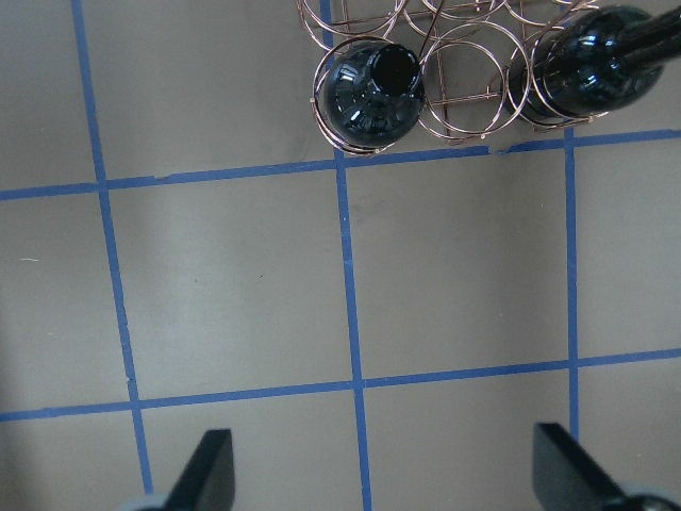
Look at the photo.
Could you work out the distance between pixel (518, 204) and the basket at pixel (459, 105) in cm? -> That's roughly 12.0 centimeters.
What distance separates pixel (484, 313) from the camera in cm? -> Close to 53.2 centimeters.
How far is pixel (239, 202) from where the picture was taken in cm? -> Depth: 50.9 centimeters.
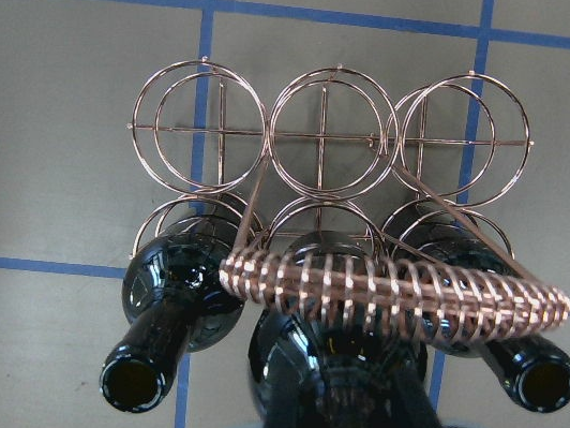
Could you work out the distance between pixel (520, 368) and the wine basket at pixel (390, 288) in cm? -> That's roughly 11.1 centimeters.
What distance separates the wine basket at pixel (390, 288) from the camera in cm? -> Close to 12.3 centimeters.
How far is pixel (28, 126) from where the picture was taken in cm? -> Depth: 43.8 centimeters.
